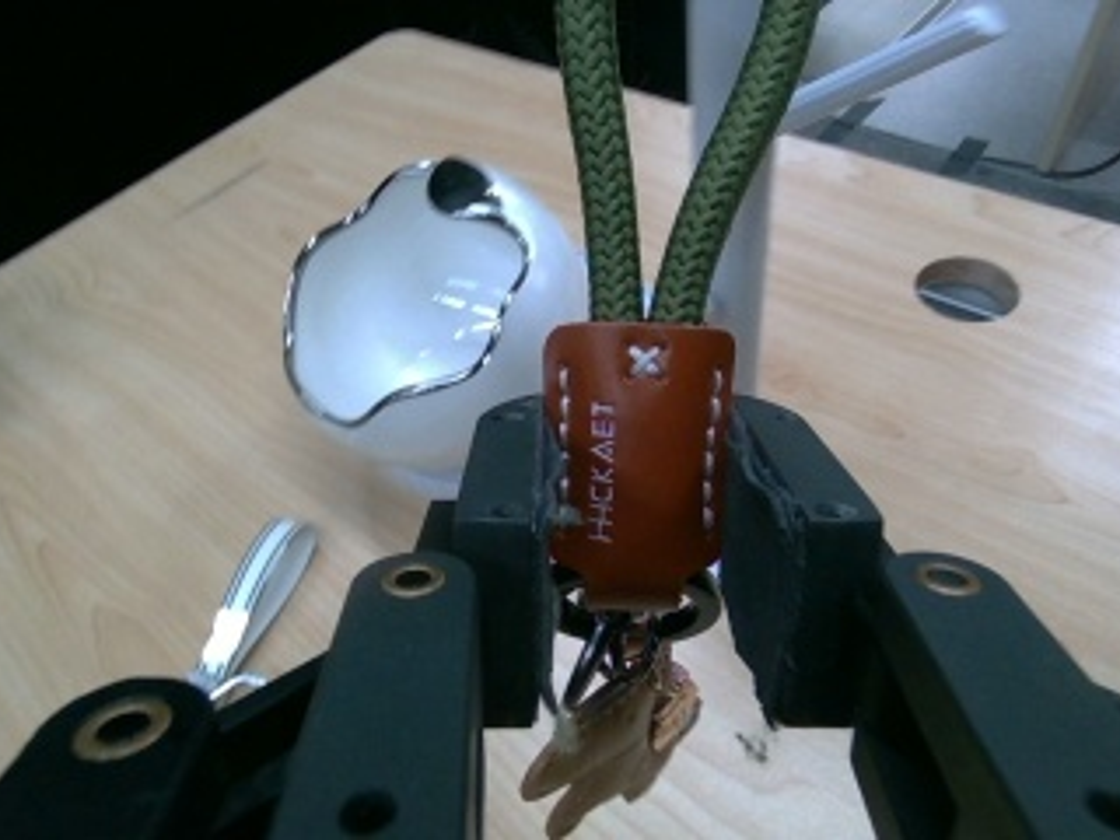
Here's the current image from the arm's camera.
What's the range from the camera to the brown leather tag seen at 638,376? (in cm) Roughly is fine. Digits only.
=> 9
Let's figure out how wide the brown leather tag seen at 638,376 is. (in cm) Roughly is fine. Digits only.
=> 2
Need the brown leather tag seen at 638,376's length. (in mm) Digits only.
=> 35
